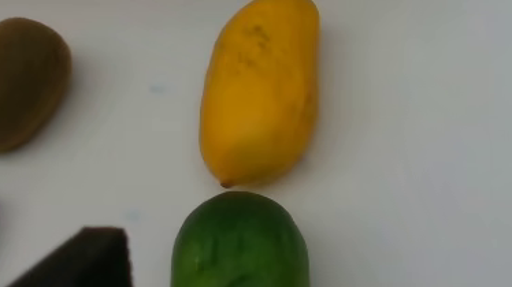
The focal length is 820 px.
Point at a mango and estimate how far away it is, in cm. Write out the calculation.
Pixel: (259, 85)
Endpoints: (205, 88), (318, 90)
Size in the image = sqrt((318 - 205)^2 + (90 - 88)^2) = 113 px
Actual size ≈ 5.8 cm
Depth = focal length * actual size / size in the image = 820 * 5.8 / 113 = 42.1 cm
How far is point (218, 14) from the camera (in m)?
0.503
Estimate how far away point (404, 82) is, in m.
0.469
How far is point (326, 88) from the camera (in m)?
0.467
